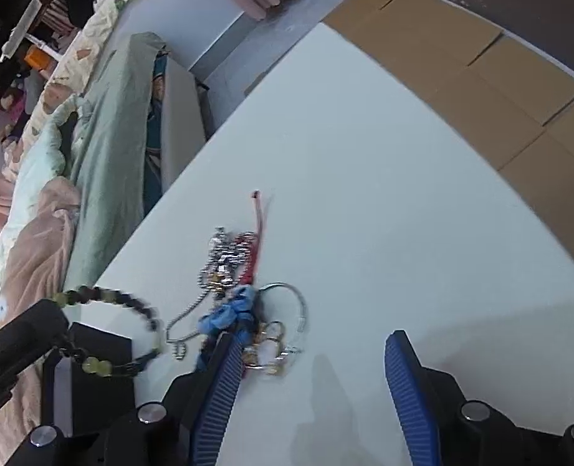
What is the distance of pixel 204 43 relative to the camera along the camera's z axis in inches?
64.60

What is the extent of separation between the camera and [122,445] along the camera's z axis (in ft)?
0.226

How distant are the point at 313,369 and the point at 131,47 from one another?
1471 mm

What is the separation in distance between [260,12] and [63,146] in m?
1.003

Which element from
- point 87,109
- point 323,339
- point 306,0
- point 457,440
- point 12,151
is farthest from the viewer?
point 12,151

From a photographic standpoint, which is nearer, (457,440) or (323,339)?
(457,440)

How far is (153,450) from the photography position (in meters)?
0.072

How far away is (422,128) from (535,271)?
0.309 ft

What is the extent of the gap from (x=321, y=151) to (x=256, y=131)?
0.283ft

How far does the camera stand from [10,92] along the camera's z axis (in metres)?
2.062

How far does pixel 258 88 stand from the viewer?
325 mm

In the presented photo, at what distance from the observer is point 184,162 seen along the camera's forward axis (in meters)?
0.996

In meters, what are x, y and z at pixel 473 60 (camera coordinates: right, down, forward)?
(0.405, -0.386, 0.713)

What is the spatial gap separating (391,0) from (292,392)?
1.193 m

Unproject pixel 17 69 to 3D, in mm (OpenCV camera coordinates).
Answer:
(-1811, -1090, 1920)

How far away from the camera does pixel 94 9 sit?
1467mm

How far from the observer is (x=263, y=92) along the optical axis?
1.036 feet

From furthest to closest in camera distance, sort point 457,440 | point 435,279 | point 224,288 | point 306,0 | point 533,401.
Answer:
point 306,0
point 224,288
point 435,279
point 533,401
point 457,440

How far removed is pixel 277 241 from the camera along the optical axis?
231mm

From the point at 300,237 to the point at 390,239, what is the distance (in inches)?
2.38

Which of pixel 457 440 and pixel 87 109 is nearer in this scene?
pixel 457 440

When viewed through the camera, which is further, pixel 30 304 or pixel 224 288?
pixel 30 304

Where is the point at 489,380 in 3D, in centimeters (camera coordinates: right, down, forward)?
(7.2, 5.3, 11.7)
